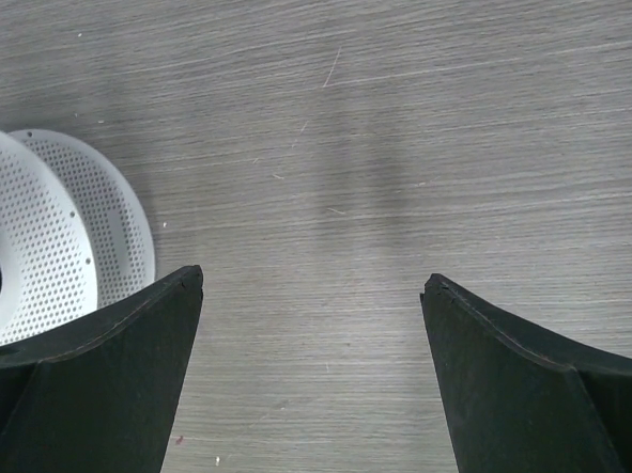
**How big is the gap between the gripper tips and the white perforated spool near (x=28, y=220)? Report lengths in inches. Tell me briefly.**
8.3 inches away.

